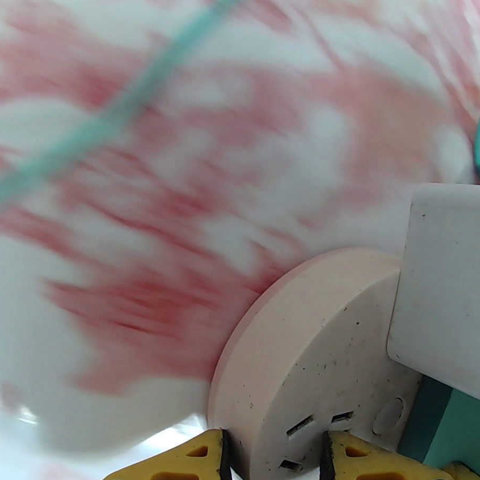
(1) Once the photo is flipped top to bottom, which side of the frame holds the round socket, left or right?
[A] right
[B] left
Solution: A
(2) Going by the picture, should the round socket be shifted left or right to make it less off-centre?
[A] left
[B] right
Solution: A
